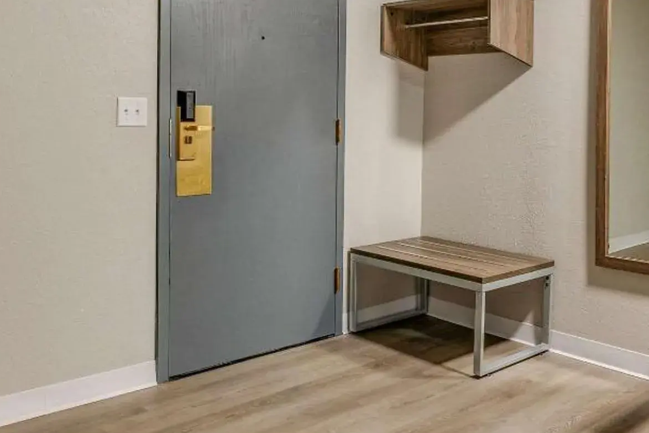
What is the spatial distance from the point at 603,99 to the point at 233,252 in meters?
1.82

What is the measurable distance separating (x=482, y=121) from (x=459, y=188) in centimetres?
40

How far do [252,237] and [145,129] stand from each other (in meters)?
0.72

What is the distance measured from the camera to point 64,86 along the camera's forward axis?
293cm

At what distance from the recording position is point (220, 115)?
3.34 meters

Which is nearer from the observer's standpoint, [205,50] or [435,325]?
[205,50]

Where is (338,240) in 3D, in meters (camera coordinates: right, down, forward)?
(0.09, 0.11, 3.85)

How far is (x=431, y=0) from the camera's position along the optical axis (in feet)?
11.8

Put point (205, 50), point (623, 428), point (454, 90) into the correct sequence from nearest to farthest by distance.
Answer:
point (623, 428) → point (205, 50) → point (454, 90)

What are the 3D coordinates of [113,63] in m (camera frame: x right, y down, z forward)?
(-0.83, -0.62, 3.02)

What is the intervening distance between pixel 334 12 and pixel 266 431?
1985mm

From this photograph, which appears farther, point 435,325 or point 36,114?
point 435,325

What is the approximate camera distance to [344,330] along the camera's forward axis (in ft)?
13.0

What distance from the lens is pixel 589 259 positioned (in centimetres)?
338

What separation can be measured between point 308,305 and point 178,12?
60.8 inches

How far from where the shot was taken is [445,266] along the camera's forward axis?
340 centimetres

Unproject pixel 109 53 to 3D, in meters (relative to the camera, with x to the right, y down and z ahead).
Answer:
(-0.84, -0.66, 3.01)

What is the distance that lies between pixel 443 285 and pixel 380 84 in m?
1.18

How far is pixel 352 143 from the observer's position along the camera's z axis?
3861 mm

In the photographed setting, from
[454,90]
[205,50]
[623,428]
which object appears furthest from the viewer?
[454,90]

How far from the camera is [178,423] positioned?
294 cm

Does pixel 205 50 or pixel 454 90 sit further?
pixel 454 90

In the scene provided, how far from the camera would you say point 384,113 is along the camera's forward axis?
13.0ft
